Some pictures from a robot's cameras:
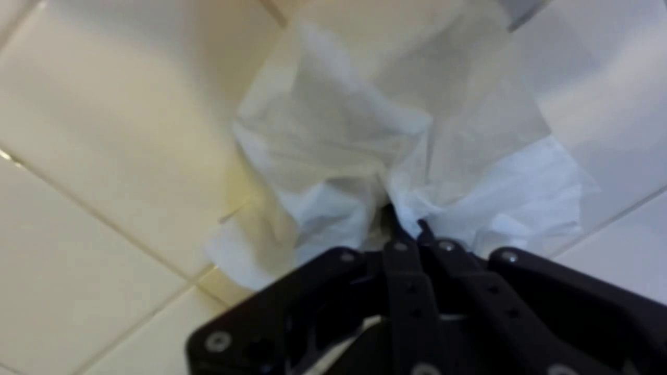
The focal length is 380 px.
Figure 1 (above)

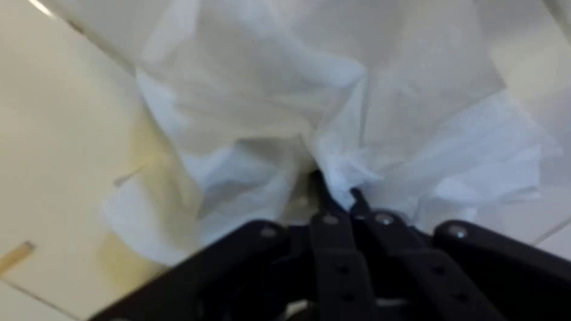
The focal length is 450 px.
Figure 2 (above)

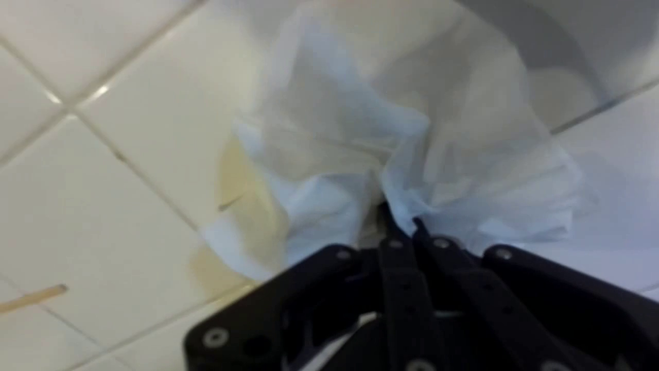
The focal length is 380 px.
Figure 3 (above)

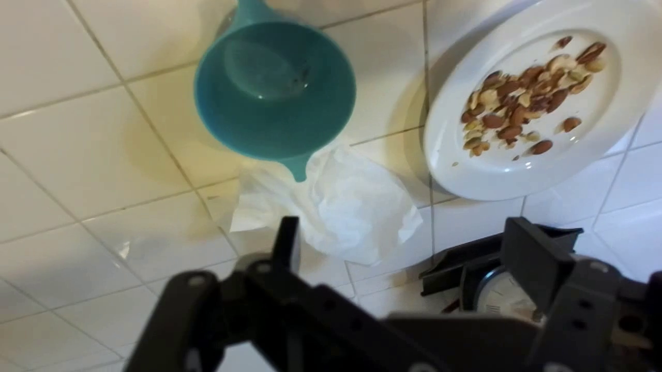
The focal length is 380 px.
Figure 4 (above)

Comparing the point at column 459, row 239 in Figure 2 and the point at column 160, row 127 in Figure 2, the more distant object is the point at column 160, row 127 in Figure 2.
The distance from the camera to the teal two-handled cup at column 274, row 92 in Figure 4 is 29.1 centimetres.
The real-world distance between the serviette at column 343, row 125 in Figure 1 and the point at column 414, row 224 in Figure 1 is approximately 4.6 centimetres.
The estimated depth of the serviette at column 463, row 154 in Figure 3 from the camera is 14.6 centimetres.
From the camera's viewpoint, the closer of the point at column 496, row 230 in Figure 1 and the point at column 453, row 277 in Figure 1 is the point at column 453, row 277 in Figure 1.
